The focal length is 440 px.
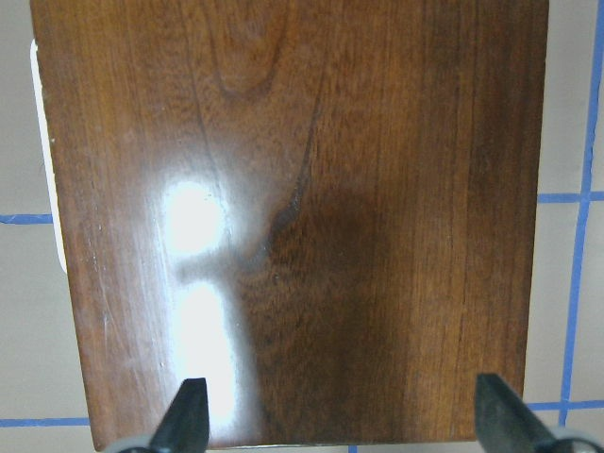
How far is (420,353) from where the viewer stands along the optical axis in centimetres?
24.9

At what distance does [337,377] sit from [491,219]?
4.80 inches

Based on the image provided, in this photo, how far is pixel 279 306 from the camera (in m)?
0.244

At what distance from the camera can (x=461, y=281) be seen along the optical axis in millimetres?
238

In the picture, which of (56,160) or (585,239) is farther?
(585,239)

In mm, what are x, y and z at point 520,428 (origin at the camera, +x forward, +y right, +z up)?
(111, 53, -51)

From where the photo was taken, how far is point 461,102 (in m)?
0.220

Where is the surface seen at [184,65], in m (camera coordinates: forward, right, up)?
(0.220, -0.063, 0.080)

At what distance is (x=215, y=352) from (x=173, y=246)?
6.5 centimetres

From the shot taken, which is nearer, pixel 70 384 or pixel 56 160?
pixel 56 160

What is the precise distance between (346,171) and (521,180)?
0.294 feet

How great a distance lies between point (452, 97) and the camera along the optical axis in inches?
8.67

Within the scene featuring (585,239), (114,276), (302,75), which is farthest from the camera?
(585,239)

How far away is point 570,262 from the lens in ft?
1.576

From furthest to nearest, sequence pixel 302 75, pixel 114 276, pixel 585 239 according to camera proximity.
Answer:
pixel 585 239, pixel 114 276, pixel 302 75

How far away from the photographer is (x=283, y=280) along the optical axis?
9.50 inches

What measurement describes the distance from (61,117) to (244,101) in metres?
0.094

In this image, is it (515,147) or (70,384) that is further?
(70,384)

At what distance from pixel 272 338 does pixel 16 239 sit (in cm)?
36.5

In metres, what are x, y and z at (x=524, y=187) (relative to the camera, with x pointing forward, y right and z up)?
(0.227, 0.110, 0.020)

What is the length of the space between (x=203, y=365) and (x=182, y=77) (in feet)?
0.517

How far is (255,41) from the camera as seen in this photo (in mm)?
218

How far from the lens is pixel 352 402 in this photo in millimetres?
257
